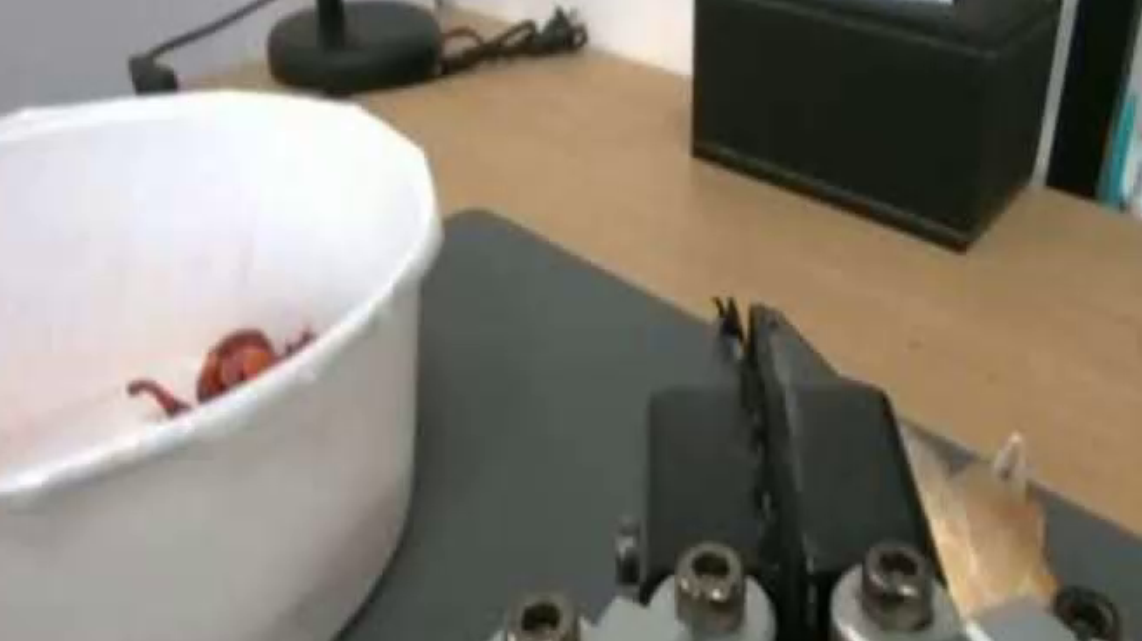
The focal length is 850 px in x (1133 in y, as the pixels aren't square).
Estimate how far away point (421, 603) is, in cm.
29.2
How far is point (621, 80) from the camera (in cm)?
71.4
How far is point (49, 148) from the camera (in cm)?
34.1
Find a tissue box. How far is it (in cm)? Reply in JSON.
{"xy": [897, 108], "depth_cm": 48.9}
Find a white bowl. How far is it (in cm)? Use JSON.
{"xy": [86, 577], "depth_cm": 19.6}
